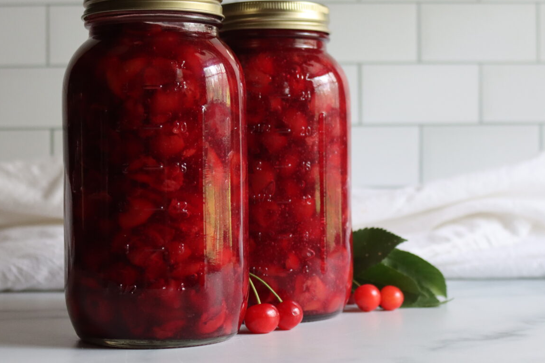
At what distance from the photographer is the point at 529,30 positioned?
1.40 meters

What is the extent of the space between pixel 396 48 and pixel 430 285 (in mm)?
676

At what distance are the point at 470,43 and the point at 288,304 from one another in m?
0.90

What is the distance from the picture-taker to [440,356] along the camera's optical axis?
0.57 metres

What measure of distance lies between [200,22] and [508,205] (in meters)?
0.64

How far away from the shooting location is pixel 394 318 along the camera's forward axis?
29.0 inches

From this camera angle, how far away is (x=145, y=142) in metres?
0.54

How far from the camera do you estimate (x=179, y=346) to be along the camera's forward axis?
579mm

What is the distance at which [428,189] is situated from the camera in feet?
3.51

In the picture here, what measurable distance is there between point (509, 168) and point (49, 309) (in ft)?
2.24

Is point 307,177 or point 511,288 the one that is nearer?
point 307,177

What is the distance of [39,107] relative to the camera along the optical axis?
1345 mm

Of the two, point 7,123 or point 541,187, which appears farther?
point 7,123

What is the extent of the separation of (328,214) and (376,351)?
16 cm

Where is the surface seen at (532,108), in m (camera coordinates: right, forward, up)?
(0.49, 1.40, 0.14)

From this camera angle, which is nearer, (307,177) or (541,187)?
(307,177)

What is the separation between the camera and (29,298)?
884 mm

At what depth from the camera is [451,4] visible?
54.4 inches

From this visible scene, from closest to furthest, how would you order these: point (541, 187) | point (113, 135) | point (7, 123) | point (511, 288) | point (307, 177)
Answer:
point (113, 135) → point (307, 177) → point (511, 288) → point (541, 187) → point (7, 123)

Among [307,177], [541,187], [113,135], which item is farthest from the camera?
[541,187]

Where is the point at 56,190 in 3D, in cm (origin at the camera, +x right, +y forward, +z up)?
(-29, 100, -1)

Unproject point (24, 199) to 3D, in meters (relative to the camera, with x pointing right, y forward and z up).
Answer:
(-0.33, 0.99, -0.02)

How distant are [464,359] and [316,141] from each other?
0.23m
